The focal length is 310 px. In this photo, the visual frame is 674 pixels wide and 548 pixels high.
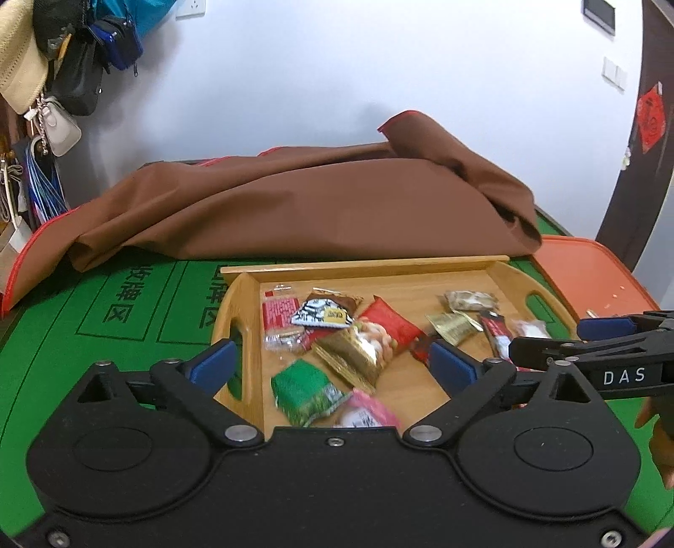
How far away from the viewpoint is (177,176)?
1.206 ft

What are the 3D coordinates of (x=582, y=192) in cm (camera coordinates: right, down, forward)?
(102.4, -30.5, 98.5)

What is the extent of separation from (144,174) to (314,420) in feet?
1.353

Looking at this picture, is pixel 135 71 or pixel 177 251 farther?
pixel 135 71

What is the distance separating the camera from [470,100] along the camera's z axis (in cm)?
78.0

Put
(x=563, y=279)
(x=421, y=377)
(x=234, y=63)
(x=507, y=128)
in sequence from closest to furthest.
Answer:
(x=421, y=377) < (x=563, y=279) < (x=234, y=63) < (x=507, y=128)

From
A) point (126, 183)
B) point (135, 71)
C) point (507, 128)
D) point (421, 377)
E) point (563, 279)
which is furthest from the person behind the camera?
point (507, 128)

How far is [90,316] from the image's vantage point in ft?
0.905

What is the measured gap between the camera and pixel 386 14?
2.046ft

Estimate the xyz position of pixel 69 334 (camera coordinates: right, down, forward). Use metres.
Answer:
(-0.297, 0.076, 0.249)

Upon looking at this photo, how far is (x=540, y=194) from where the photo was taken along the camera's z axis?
98.4 centimetres

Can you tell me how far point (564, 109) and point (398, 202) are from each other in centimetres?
91.6

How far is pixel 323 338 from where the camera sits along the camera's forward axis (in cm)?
25.3

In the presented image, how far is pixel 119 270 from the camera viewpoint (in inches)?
13.68

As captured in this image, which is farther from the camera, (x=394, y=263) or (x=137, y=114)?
(x=137, y=114)

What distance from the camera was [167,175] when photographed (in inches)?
14.99

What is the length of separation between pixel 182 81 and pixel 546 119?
1.150 meters

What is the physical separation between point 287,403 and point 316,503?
0.172 metres

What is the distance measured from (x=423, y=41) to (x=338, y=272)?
737 millimetres

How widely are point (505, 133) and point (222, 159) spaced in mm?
849

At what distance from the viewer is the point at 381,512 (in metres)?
0.039

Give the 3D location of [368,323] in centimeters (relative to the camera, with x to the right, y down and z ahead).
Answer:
(2.6, 4.6, 25.1)

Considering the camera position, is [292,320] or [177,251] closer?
[292,320]
